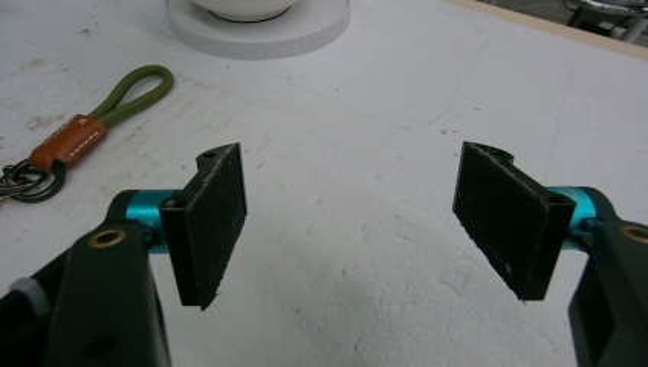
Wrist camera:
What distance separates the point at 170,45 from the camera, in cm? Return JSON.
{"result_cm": 27.3}
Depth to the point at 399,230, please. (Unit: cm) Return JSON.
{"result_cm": 16.8}
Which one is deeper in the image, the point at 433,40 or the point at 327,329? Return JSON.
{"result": "point at 433,40"}
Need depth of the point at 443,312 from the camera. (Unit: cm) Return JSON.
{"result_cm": 14.3}
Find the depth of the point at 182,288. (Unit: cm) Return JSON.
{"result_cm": 7.9}
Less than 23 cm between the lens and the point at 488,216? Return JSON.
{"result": true}
